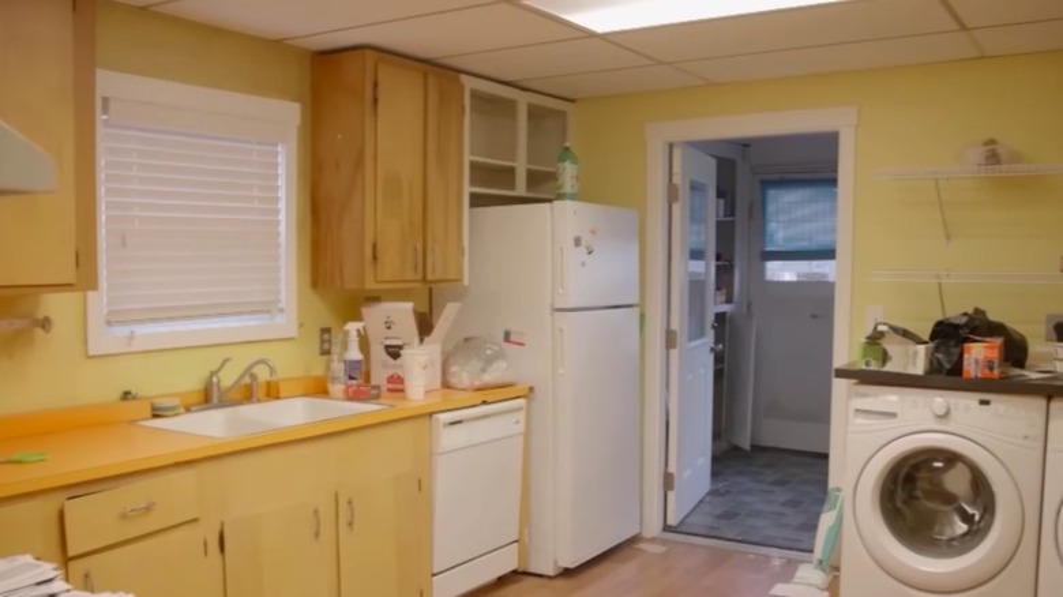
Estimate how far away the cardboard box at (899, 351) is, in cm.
361.7
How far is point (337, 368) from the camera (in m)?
3.578
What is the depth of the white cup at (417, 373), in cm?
356.8
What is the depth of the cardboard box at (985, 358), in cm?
334.8
